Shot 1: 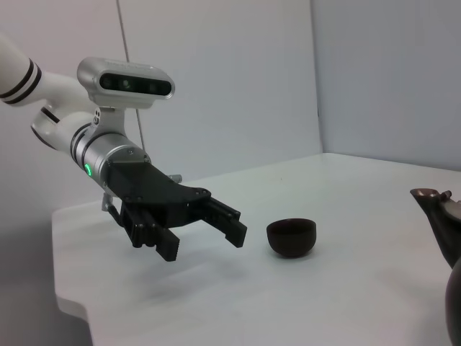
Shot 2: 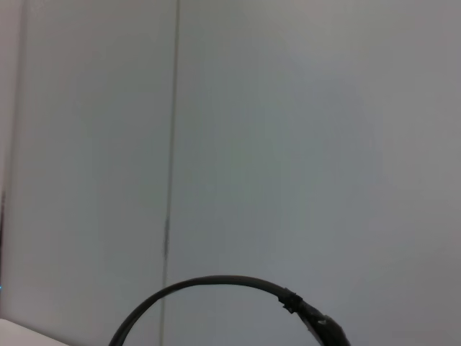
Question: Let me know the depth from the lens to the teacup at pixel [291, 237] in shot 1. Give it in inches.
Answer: That's 17.1 inches.

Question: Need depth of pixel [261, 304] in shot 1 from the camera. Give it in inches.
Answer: Somewhere near 14.3 inches.

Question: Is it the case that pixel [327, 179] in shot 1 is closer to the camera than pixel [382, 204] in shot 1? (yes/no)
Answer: no

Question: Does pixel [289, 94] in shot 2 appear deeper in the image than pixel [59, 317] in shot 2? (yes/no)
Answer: no

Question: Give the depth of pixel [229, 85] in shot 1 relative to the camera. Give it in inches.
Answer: Looks like 35.1 inches.

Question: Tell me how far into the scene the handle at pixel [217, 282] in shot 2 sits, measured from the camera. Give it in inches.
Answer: That's 20.9 inches.

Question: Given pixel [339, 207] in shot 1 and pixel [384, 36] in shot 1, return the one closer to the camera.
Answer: Pixel [339, 207] in shot 1 sits closer.

